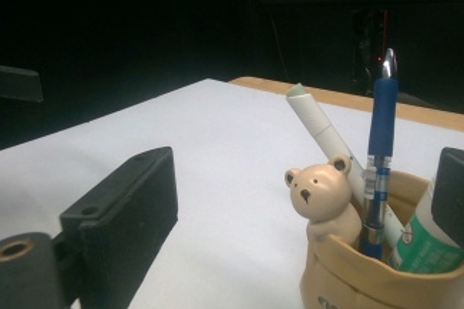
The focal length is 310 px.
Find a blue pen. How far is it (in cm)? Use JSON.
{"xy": [386, 84], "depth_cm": 15.3}
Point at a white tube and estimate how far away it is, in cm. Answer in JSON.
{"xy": [301, 100], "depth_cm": 16.1}
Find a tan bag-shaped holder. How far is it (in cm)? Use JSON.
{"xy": [350, 284], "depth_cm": 13.3}
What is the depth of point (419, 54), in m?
1.73
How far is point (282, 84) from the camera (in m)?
0.64
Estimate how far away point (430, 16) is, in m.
1.60
